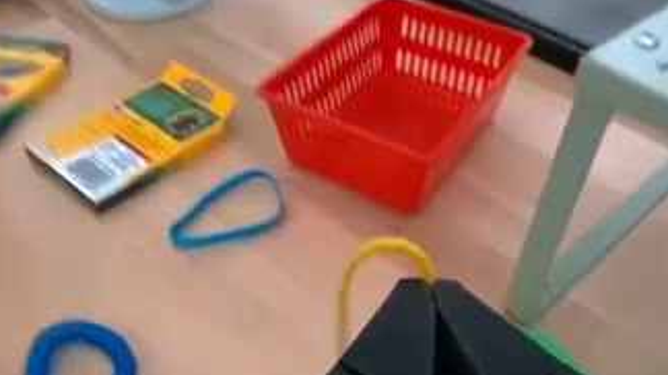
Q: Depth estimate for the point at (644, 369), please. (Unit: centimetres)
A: Depth: 31.4 centimetres.
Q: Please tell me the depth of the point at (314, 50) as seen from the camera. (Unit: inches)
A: Approximately 16.3 inches.
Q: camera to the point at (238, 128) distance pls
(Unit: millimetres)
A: Depth: 445 millimetres.
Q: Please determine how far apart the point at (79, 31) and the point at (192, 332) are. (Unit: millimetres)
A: About 310 millimetres.
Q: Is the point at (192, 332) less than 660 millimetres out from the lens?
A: Yes
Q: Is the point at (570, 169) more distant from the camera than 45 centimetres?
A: No
